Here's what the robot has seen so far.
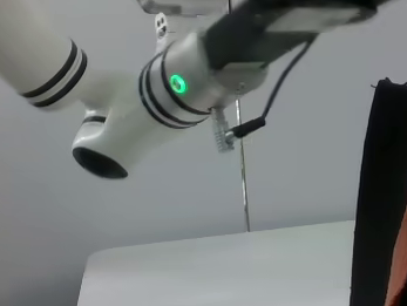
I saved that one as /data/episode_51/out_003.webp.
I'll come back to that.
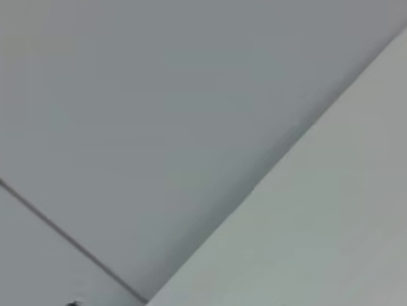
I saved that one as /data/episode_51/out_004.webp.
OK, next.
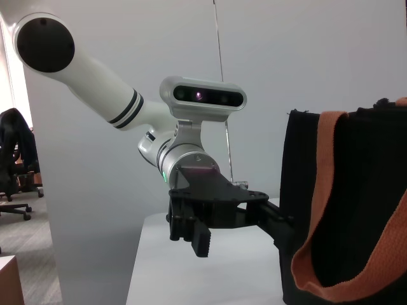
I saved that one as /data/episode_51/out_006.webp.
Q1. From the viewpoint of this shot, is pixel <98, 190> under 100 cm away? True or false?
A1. True.

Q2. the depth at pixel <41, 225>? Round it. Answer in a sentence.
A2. The distance from the camera to pixel <41, 225> comes out to 328 cm.

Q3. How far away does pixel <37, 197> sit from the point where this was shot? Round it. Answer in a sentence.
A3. The distance between the lens and pixel <37, 197> is 437 cm.

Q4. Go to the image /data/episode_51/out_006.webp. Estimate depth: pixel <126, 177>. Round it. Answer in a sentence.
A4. Pixel <126, 177> sits 80 cm from the camera.

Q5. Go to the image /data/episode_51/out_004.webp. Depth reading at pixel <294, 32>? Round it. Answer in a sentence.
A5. From where the picture was taken, pixel <294, 32> is about 72 cm away.

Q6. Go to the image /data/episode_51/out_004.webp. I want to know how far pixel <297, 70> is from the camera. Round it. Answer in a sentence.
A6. The distance from the camera to pixel <297, 70> comes out to 73 cm.

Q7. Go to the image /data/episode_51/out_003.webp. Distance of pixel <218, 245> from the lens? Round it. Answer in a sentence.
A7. The estimated depth of pixel <218, 245> from the camera is 81 cm.

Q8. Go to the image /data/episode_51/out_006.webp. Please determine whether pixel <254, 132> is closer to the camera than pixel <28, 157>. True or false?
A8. True.

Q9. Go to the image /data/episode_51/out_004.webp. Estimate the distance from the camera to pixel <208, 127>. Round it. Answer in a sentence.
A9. The camera sees pixel <208, 127> at a depth of 72 cm.

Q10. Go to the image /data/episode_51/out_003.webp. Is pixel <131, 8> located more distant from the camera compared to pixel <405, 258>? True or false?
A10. True.

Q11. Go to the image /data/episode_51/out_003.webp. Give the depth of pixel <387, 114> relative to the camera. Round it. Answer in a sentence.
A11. The camera is separated from pixel <387, 114> by 35 cm.

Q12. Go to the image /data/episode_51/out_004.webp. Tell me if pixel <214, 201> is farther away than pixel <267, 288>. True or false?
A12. True.

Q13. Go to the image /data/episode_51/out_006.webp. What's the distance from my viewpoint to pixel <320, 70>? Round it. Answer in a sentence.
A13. From where the picture was taken, pixel <320, 70> is about 82 cm away.

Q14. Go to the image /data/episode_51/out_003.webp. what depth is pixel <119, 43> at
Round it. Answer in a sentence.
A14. The camera is separated from pixel <119, 43> by 82 cm.

